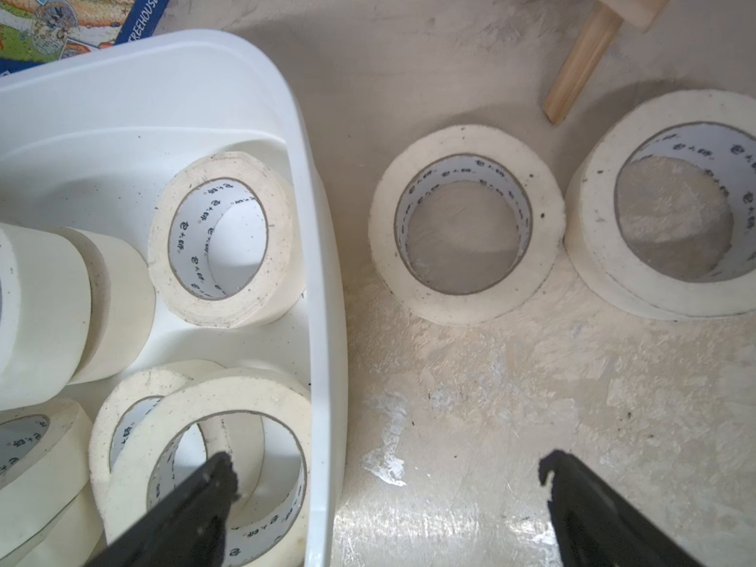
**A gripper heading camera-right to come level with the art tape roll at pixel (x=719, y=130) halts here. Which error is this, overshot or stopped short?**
Stopped short

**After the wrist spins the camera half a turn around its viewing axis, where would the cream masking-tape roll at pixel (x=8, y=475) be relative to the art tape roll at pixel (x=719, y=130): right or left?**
Right

